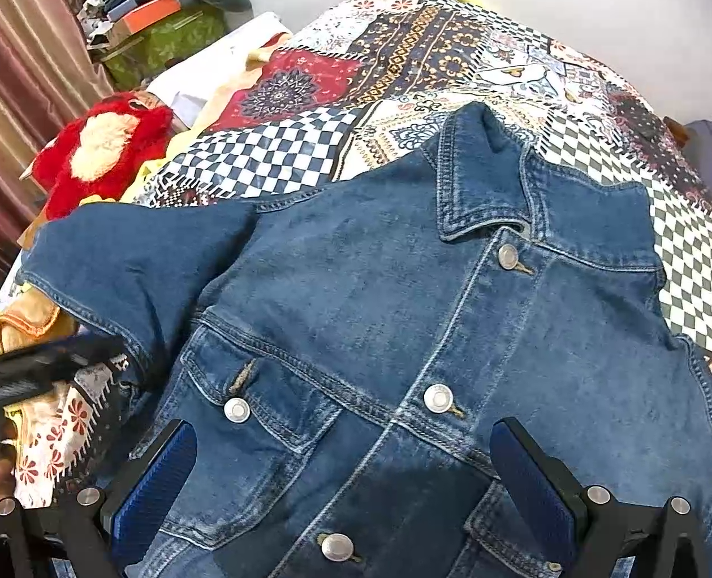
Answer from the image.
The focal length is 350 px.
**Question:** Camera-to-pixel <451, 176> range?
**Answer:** about 0.216m

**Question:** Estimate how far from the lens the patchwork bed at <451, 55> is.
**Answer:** about 0.400m

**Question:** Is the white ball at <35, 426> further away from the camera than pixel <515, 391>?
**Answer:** white ball not found

